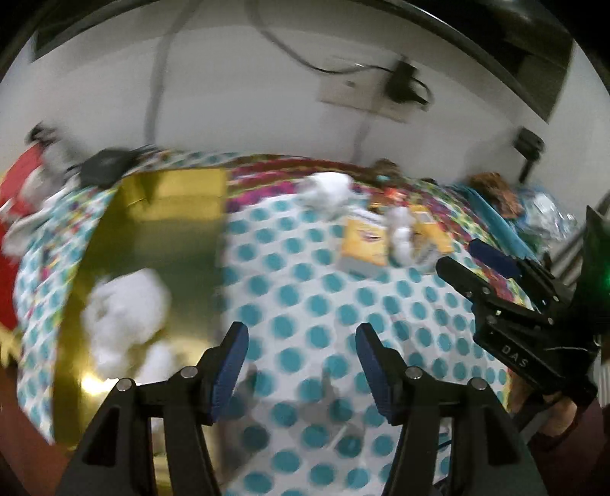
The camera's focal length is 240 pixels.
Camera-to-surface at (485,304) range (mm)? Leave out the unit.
108
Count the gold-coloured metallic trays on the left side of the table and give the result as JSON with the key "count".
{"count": 1}
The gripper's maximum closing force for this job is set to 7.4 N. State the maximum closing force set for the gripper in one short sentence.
The maximum closing force is set to 7.4 N.
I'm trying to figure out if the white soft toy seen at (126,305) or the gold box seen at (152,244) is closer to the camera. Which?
white soft toy
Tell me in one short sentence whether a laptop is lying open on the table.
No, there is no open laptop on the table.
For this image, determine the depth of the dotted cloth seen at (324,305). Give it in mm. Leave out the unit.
242
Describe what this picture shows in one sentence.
Black robotic grippers reach over a table with a polka-dot cover, which holds a shiny gold tray with white fluffy items in it and some small boxes and other objects near the wall.
